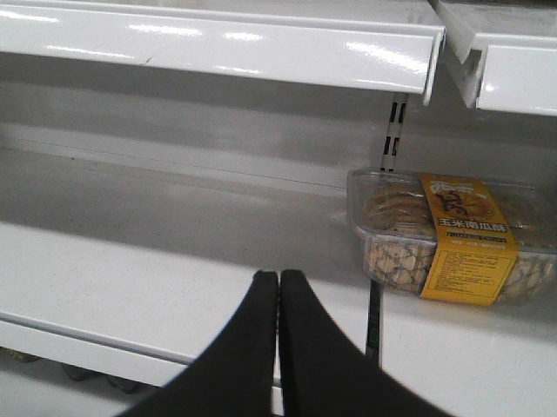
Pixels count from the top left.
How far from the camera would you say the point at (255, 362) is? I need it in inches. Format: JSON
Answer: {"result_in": 2.9}
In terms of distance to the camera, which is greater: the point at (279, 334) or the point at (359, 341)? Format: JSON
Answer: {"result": "point at (359, 341)"}
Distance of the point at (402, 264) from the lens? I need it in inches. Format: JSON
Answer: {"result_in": 17.9}
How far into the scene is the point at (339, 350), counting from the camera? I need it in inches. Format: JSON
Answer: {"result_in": 3.1}
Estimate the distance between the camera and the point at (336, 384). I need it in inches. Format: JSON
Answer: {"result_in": 2.6}
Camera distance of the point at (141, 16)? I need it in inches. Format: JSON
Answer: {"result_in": 10.3}
